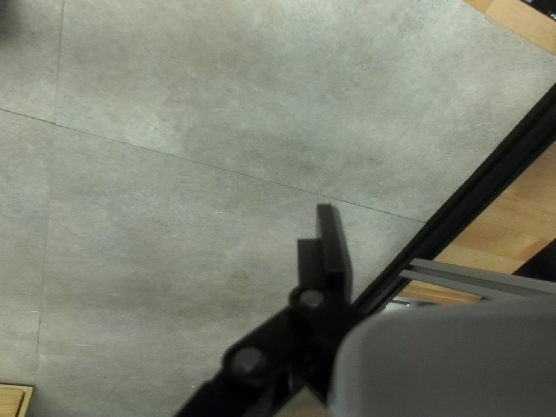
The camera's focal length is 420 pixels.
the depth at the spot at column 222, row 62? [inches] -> 9.9 in
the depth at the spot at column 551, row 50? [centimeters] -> 25.7 cm
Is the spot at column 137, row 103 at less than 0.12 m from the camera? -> nope
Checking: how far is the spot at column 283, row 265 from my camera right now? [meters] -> 0.393 m
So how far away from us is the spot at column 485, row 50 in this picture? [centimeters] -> 25.5 cm
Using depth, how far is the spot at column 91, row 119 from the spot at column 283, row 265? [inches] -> 8.1 in
